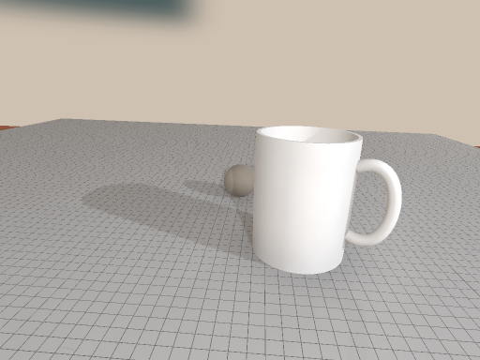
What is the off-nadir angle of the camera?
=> ~72°
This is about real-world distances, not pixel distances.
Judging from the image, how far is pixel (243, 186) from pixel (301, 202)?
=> ~16.3 centimeters
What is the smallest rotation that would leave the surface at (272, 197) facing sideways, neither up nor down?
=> ~1°
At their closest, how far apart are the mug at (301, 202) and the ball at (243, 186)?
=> ~7.8 centimeters
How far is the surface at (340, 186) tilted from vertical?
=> ~0°
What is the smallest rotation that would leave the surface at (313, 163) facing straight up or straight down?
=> ~90°
